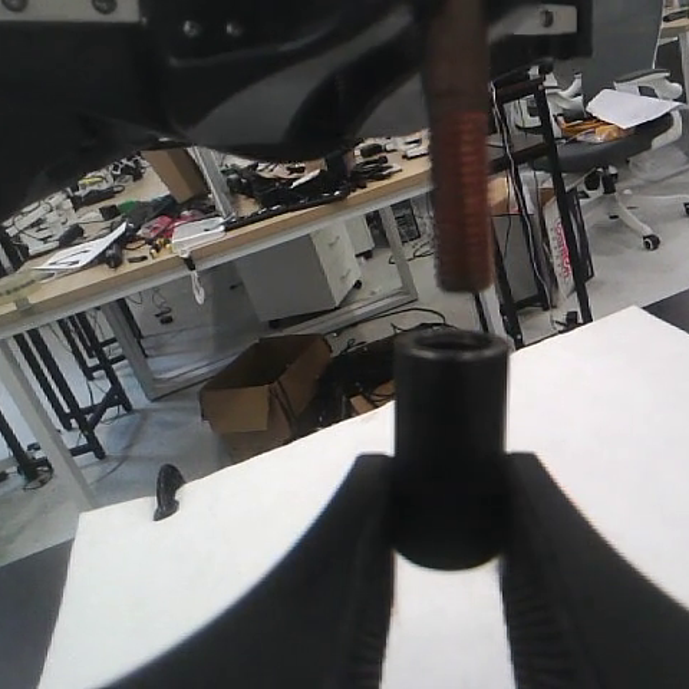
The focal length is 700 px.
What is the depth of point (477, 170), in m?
0.12
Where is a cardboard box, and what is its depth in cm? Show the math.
Position in the image: (254, 402)
Edges: (218, 433), (330, 353)
Apparent size = √((330 − 218)² + (433 − 353)²) = 138 px
Real size ≈ 40.3 cm
Distance = focal length × real size ÷ apparent size = 700 × 40.3 ÷ 138 = 204.4 cm
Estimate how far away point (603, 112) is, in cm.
289.4
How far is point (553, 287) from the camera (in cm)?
252.8
